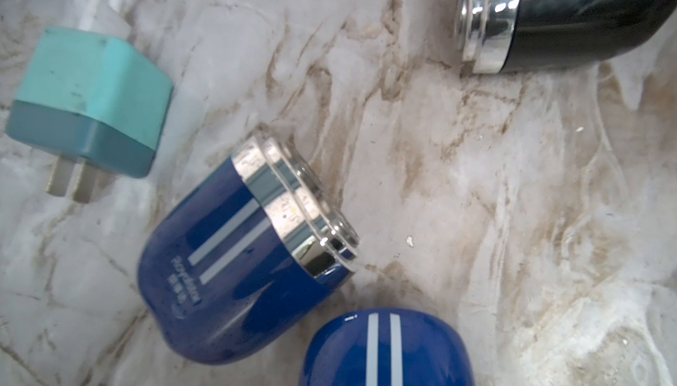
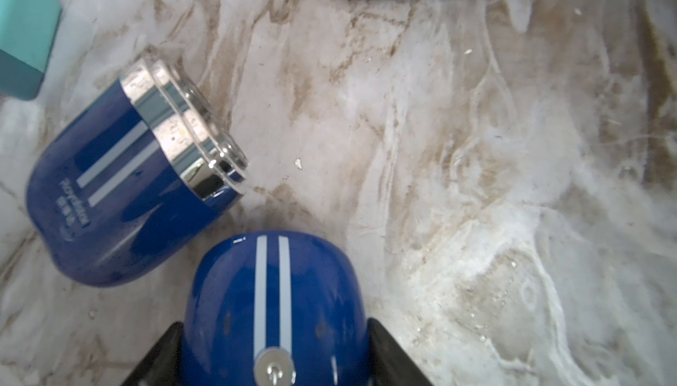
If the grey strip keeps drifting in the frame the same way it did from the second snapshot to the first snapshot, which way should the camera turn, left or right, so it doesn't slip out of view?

right

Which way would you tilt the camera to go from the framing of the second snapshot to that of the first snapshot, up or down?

up

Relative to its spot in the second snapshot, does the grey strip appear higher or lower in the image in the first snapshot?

lower

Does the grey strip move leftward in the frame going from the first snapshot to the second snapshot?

yes

